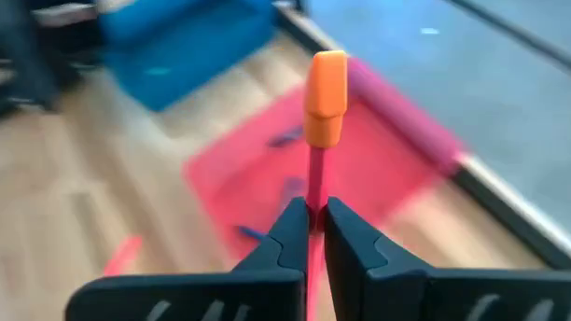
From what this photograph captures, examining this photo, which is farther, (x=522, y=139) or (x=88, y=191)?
(x=522, y=139)

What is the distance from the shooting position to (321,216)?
9.4 cm

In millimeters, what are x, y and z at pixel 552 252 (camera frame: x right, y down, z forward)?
(276, 95, 307)

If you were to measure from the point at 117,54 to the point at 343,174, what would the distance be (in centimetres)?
45.2

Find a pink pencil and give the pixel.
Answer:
[316,181]

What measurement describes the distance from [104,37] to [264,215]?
425 millimetres

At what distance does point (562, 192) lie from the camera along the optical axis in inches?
47.26

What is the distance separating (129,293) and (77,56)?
2.047 feet

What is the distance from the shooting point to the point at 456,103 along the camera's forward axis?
1.45m

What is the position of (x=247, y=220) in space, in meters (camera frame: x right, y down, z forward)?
(-0.047, 0.074, 0.377)

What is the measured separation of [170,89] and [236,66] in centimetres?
11.2

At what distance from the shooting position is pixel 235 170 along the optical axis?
412 millimetres

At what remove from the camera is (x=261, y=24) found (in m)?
0.47

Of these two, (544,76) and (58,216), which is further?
(544,76)

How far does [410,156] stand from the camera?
383mm

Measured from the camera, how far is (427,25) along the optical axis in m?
1.70

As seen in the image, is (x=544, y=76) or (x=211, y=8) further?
(x=544, y=76)

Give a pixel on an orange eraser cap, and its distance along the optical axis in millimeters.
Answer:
[327, 98], 79 millimeters

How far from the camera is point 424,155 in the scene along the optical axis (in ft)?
1.25
